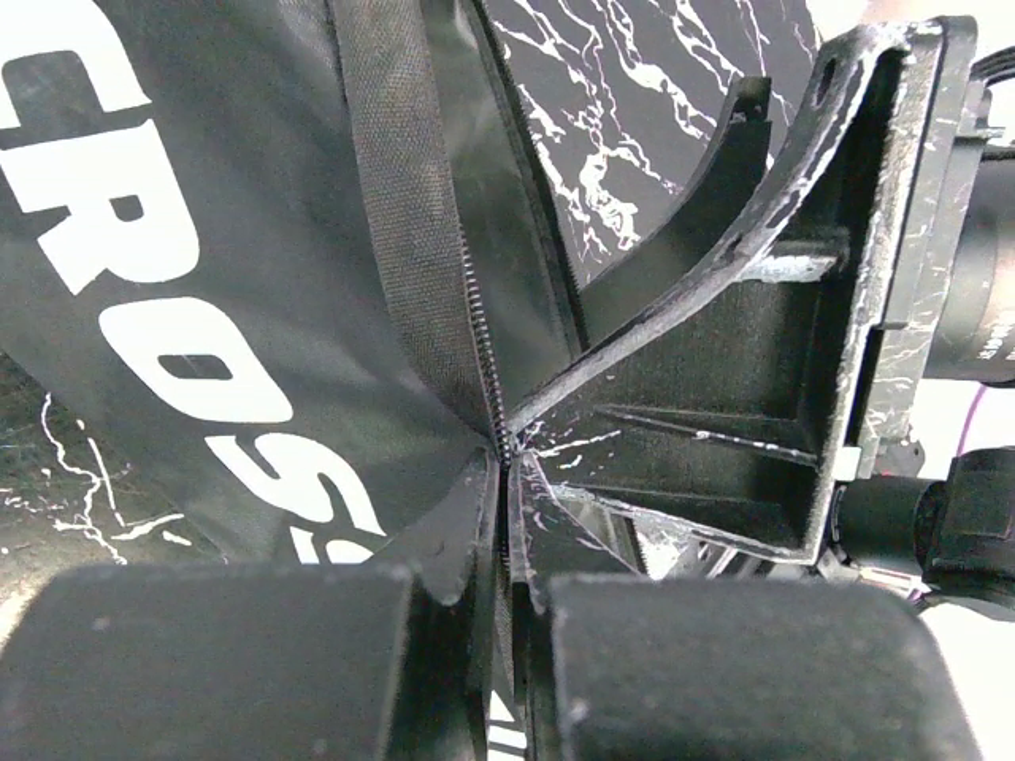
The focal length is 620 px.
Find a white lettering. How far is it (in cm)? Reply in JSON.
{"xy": [83, 173], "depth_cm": 20.6}
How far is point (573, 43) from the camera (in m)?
0.35
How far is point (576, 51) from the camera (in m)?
0.35
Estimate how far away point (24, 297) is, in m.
0.21
